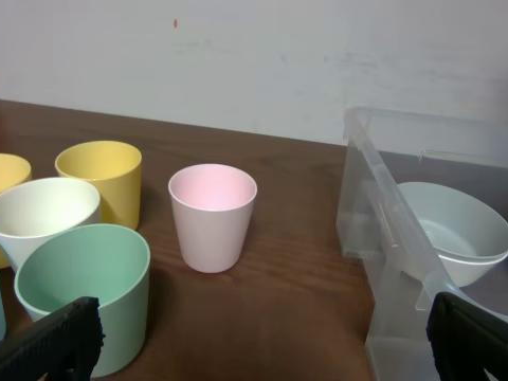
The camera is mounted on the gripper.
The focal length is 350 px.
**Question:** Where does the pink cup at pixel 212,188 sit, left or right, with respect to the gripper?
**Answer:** left

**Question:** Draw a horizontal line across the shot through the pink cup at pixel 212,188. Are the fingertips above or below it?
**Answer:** below

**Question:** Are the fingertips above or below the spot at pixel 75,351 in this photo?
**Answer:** above

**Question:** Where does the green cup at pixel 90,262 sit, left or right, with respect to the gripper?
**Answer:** left

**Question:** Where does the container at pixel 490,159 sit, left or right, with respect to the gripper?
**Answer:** right

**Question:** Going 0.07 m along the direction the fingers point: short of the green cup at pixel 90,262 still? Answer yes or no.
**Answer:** yes

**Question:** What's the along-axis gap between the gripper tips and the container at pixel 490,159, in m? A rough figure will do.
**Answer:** 0.28 m

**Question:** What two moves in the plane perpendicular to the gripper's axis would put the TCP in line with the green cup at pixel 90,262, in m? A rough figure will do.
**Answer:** left 0.12 m, down 0.09 m

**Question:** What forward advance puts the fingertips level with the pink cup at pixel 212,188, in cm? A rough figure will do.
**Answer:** 24 cm

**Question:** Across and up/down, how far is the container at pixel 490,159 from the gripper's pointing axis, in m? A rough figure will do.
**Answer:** right 0.26 m, down 0.06 m

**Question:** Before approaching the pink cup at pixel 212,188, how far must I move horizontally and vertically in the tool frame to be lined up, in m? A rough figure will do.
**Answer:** left 0.05 m, down 0.08 m

